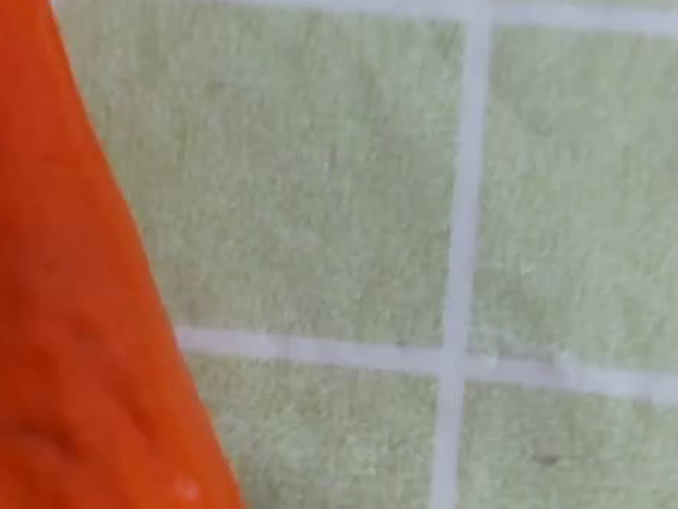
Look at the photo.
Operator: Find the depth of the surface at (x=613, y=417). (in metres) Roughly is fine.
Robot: The depth is 0.15 metres.
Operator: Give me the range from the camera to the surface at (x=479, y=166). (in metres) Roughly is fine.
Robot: It's 0.16 metres away.
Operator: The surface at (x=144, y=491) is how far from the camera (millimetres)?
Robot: 112 millimetres or so.
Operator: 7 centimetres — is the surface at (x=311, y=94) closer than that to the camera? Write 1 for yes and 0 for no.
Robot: 0
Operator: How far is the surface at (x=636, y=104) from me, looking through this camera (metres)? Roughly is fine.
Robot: It's roughly 0.16 metres from the lens.
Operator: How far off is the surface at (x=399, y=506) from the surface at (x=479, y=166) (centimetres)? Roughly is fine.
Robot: It comes to 4 centimetres.
